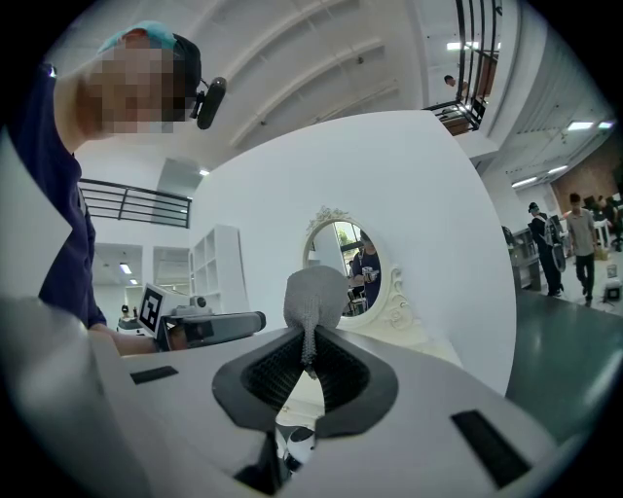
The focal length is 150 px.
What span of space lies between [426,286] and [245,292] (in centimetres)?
134.8

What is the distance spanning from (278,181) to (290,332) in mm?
1224

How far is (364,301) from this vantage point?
2.391 feet

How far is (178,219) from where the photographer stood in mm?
2410

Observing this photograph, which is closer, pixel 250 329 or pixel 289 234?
pixel 250 329

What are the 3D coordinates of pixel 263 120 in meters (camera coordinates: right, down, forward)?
(-1.393, -3.778, 3.244)

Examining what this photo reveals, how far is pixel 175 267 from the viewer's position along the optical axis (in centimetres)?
254.7

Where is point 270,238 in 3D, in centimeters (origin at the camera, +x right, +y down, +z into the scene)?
(-32.4, -10.2, 110.8)

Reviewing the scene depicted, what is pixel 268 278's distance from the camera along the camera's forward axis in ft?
3.603

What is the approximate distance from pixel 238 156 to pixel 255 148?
14.58 inches

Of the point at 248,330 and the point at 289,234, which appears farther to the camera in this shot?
the point at 289,234

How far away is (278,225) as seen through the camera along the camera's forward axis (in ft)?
3.501

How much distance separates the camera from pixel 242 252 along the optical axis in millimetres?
1307

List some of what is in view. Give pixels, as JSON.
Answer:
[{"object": "cloth", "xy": [315, 291]}]

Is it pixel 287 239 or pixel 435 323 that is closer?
pixel 435 323

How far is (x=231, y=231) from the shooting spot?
51.28 inches

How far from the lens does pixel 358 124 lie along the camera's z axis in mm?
787

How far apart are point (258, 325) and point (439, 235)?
0.777m
